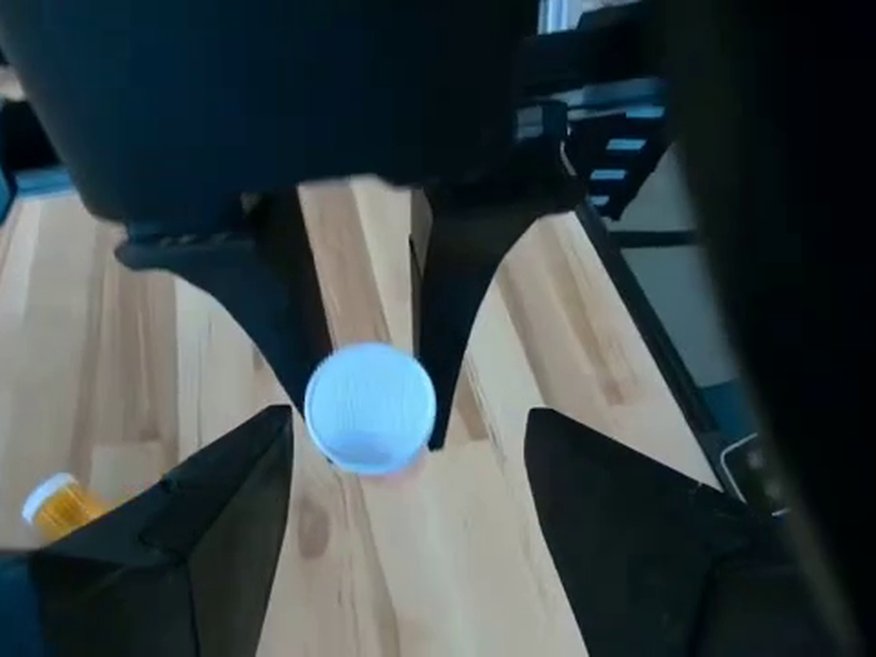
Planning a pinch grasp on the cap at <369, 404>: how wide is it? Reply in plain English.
About 1.0 in.
